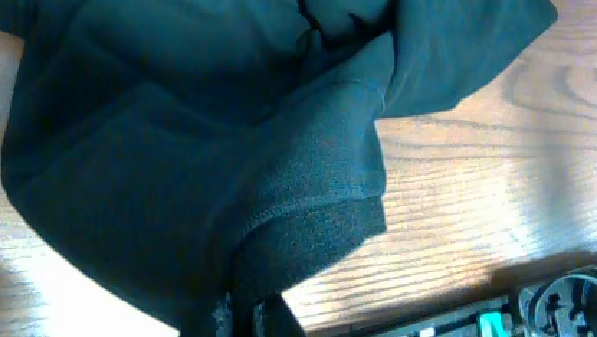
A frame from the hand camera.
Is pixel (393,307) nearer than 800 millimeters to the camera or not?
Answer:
Yes
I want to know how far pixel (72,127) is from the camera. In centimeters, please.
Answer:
It's 25.1 centimeters away.
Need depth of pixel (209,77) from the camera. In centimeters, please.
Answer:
Estimated at 31.1 centimeters.
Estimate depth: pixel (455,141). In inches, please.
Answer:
I'd say 17.0 inches.
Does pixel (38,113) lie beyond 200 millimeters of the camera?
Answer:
Yes
